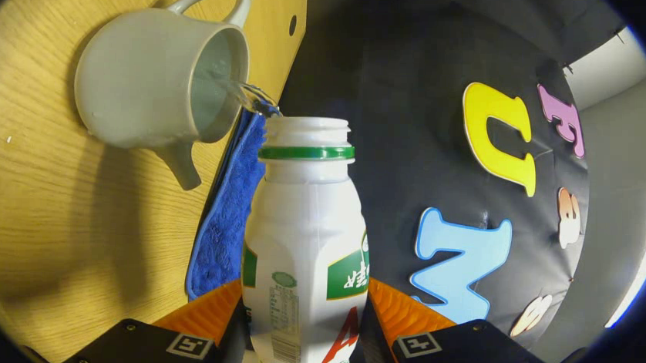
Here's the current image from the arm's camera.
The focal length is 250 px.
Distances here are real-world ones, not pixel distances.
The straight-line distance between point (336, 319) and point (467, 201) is 48cm.
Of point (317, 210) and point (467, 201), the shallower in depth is point (317, 210).
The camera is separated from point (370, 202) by 46cm.
